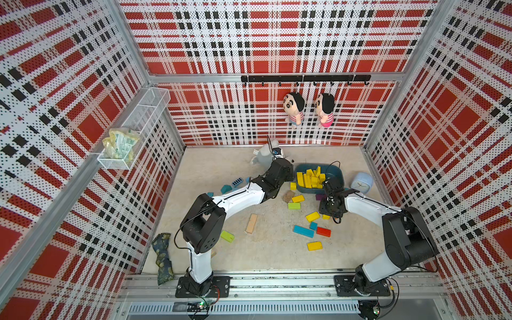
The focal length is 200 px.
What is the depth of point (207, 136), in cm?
122.7
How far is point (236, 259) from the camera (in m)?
0.821
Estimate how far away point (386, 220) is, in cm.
47.4
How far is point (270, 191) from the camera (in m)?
0.665
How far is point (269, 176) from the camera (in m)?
0.700
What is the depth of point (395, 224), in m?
0.465
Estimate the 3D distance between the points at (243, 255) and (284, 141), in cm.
73.4
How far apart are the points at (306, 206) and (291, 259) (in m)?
0.260
